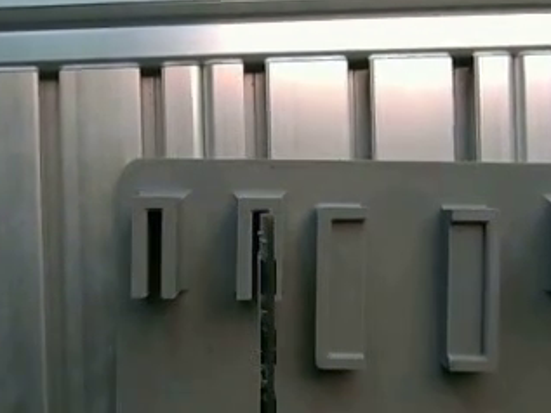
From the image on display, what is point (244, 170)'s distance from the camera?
0.843 ft

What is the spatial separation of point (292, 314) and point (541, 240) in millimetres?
96

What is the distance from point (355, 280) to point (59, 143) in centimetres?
12.3

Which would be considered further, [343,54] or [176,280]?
[343,54]

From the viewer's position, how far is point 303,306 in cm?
25.7

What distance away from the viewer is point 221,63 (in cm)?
26.4

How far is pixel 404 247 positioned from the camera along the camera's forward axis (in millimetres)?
260

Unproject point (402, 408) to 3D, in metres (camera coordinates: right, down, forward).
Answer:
(0.047, 0.076, 0.260)

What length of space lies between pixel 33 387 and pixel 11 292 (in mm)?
38

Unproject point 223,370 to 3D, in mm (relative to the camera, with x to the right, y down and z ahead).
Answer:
(-20, 62, 257)

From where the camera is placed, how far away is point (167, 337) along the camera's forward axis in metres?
0.256

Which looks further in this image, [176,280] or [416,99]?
[416,99]

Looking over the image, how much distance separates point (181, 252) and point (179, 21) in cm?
9.0

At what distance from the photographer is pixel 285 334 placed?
0.256 meters

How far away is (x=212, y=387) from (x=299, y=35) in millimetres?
137

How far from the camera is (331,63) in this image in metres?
0.265

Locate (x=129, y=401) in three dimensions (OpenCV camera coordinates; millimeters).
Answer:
(-55, 74, 256)

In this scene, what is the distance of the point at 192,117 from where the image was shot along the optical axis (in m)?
0.263

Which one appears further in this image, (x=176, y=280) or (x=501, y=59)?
(x=501, y=59)

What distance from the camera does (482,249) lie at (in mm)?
253
